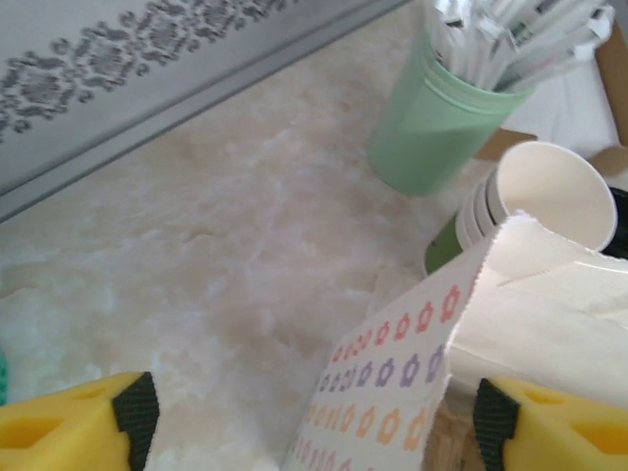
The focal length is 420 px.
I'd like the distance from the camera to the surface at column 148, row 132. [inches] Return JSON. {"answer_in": 16.9}
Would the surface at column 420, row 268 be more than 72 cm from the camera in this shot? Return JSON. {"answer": false}
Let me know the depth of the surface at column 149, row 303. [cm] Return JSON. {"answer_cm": 35.9}
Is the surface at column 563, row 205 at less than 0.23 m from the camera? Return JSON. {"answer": false}
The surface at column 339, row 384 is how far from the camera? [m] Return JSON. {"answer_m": 0.258}
